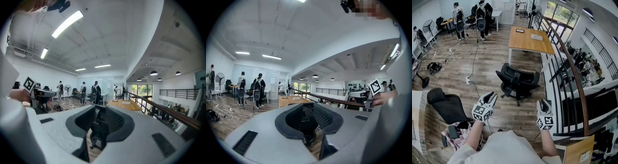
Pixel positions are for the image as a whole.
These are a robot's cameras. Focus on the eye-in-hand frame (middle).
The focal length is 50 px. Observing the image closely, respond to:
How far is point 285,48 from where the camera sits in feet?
9.284

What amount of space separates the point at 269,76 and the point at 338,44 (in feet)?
14.839

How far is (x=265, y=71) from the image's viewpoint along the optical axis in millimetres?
2971

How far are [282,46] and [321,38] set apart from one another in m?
2.473

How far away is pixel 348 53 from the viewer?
3.205 feet

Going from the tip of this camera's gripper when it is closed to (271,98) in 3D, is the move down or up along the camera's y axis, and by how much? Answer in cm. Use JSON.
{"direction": "down", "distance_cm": 135.9}

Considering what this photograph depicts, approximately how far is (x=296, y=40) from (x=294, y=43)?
0.259m

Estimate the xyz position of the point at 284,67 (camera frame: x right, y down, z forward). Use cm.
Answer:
(-212.2, -122.2, 396.2)

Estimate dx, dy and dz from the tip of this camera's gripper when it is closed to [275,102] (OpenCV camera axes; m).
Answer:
(-2.313, 1.454, 2.701)

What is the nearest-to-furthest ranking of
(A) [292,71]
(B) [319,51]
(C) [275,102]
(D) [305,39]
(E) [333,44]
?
(E) [333,44] < (B) [319,51] < (D) [305,39] < (C) [275,102] < (A) [292,71]

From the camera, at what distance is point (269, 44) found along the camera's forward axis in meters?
2.183

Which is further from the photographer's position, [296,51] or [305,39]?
[296,51]

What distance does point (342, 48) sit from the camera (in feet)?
3.192

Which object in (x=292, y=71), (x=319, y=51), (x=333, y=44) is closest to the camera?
(x=333, y=44)

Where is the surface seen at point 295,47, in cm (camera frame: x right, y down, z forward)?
(-85.9, -225.9, 276.9)

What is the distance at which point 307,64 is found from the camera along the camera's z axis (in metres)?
2.322

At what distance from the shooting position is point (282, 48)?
2.747m

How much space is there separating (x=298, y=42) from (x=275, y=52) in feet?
6.544

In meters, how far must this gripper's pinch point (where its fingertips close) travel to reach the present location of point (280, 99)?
1.901

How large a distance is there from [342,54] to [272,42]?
3.684 m

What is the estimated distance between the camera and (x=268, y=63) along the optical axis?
3.119 metres

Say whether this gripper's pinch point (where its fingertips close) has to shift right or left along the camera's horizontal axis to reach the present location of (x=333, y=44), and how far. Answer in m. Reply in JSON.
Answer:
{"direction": "right", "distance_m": 0.776}

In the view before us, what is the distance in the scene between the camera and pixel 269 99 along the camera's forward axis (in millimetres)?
3057

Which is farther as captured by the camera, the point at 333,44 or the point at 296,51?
the point at 296,51

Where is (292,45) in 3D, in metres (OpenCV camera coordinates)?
(-1.050, -2.293, 2.580)

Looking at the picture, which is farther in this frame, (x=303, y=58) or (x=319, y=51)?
(x=303, y=58)

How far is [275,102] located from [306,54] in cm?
380.6
